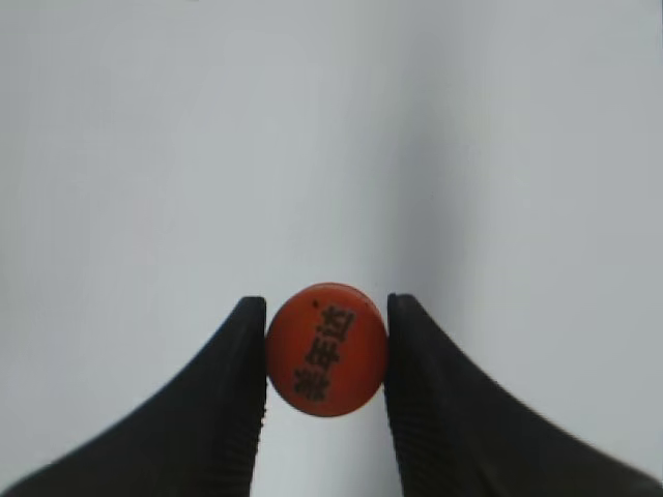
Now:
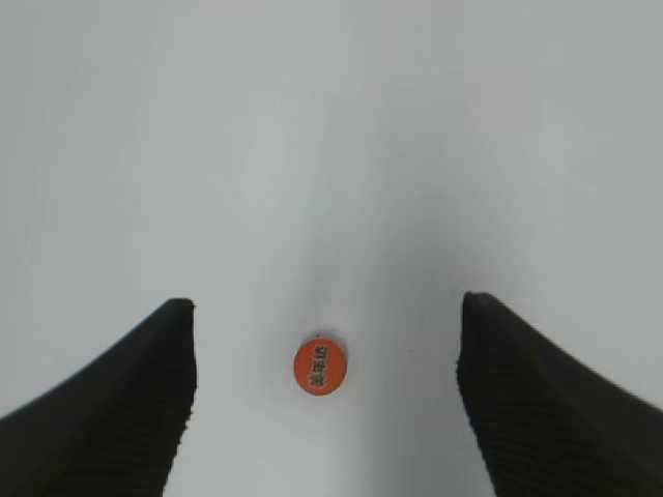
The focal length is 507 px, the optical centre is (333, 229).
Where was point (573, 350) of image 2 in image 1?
[492, 350]
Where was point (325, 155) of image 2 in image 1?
[325, 201]
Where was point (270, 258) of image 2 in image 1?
[284, 279]
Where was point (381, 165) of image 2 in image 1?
[367, 210]
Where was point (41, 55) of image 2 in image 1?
[101, 108]
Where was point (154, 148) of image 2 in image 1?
[196, 192]
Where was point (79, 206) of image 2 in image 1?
[142, 236]
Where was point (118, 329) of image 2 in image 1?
[178, 328]
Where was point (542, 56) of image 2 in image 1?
[495, 125]
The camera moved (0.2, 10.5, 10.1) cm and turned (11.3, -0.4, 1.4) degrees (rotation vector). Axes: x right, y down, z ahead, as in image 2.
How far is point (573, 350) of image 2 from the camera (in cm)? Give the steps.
Match in image 1: (492, 350)
Lens distortion: small
Without the rotation = (492, 350) rotated by (-11.3, 0.4, -1.4) degrees = (512, 458)
Parallax in y = 458 − 350 = 108 px
Pixels from centre = 458 − 229 = 229 px
Depth = (focal length × move down − pixels from centre × move ahead) ÷ parallax = (507 × 10.5 − 229 × 10.1) ÷ 108 = (5323.5 − 2312.9) ÷ 108 = 3010.6 ÷ 108 = 27.9 cm
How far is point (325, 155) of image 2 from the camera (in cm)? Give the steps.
Match in image 1: (325, 201)
Lens distortion: small
Without the rotation = (325, 201) rotated by (-11.3, 0.4, -1.4) degrees = (329, 302)
Parallax in y = 302 − 155 = 147 px
Pixels from centre = 302 − 229 = 73 px
Depth = (focal length × move down − pixels from centre × move ahead) ÷ parallax = (507 × 10.5 − 73 × 10.1) ÷ 147 = (5323.5 − 737.3) ÷ 147 = 4586.2 ÷ 147 = 31.2 cm
